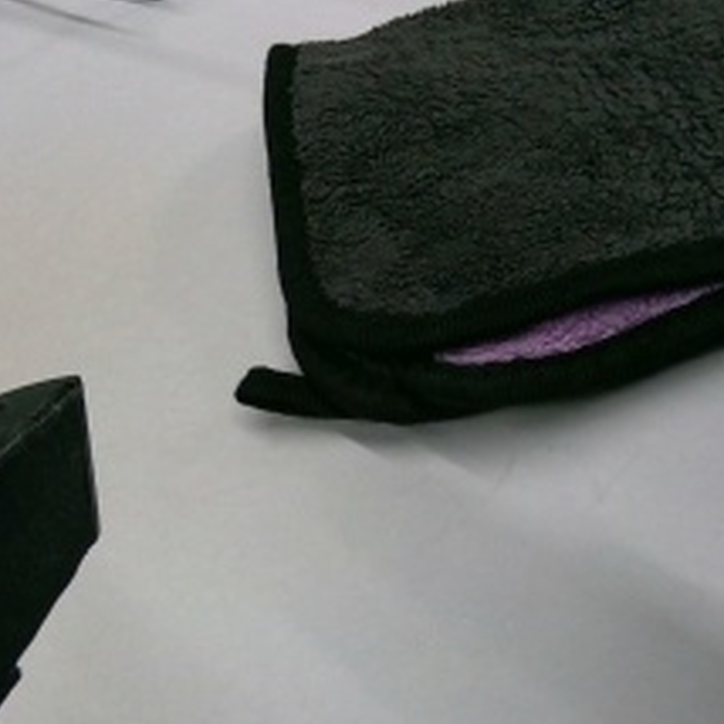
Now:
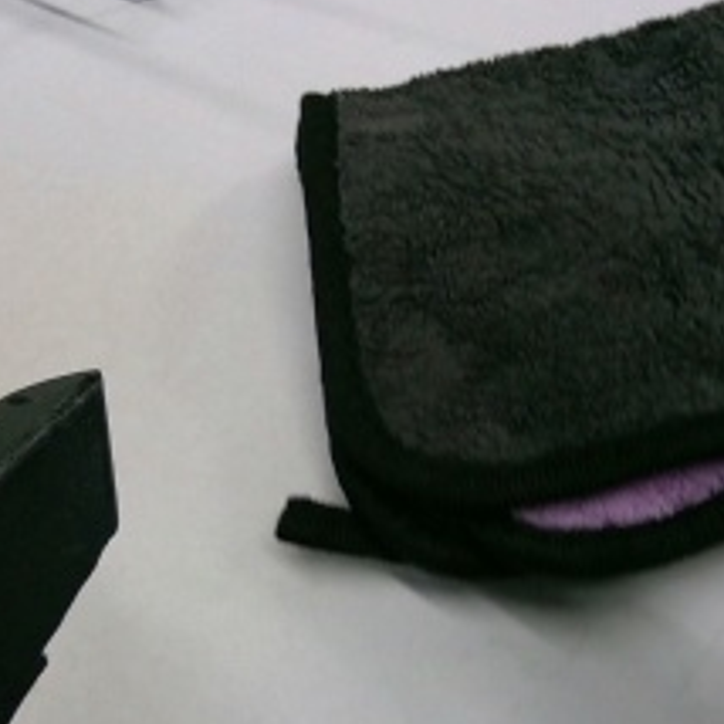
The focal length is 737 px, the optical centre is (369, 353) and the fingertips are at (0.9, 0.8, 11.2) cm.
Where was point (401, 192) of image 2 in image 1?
[345, 106]
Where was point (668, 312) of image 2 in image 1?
[584, 187]
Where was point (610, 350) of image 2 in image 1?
[529, 220]
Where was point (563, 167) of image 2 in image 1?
[495, 77]
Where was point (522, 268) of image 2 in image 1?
[456, 165]
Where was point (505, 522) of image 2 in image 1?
[427, 363]
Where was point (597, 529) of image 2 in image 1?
[507, 362]
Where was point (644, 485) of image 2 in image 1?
[553, 326]
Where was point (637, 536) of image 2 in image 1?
[545, 366]
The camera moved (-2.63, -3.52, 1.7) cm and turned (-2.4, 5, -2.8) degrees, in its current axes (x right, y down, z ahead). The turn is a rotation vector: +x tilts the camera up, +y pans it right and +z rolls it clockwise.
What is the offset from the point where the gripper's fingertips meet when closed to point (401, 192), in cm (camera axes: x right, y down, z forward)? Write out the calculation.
In image 1: (345, 106)
Lens distortion: small
With the camera's turn undone = (345, 106) rotated by (2.4, -5, 2.8) degrees = (293, 67)
Disparity in y = 67 - 192 = -125 px
Pixels from centre = 67 - 353 = -286 px
Depth = (focal length * move down - pixels from centre * move ahead) / disparity = (737 * (-3.52) - (-286) * 1.7) / (-125) = (-2594.24 - (-486.2)) / (-125) = -2108.04 / (-125) = 16.9 cm
Right of the camera = (x - centre x) * depth / focal length = (401 - 369) * 16.9 / 737 = 0.7 cm
Down from the camera = (y - centre y) * depth / focal length = (192 - 353) * 16.9 / 737 = -3.7 cm
Offset = (right, down, depth) - fingertips = (0.7, -3.7, 16.9) - (0.9, 0.8, 11.2) = (-0.2, -4.5, 5.7) cm
Between the fingers? no
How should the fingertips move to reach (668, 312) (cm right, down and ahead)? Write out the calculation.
In image 1: (584, 187)
Lens distortion: small
With the camera's turn undone = (584, 187) rotated by (2.4, -5, 2.8) degrees = (526, 167)
Disparity in y = 167 - 312 = -145 px
Pixels from centre = 167 - 353 = -186 px
Depth = (focal length * move down - pixels from centre * move ahead) / disparity = (737 * (-3.52) - (-186) * 1.7) / (-145) = (-2594.24 - (-316.2)) / (-145) = -2278.04 / (-145) = 15.7 cm
Right of the camera = (x - centre x) * depth / focal length = (668 - 369) * 15.7 / 737 = 6.4 cm
Down from the camera = (y - centre y) * depth / focal length = (312 - 353) * 15.7 / 737 = -0.9 cm
Offset = (right, down, depth) - fingertips = (6.4, -0.9, 15.7) - (0.9, 0.8, 11.2) = (5.5, -1.7, 4.5) cm
Between the fingers? no
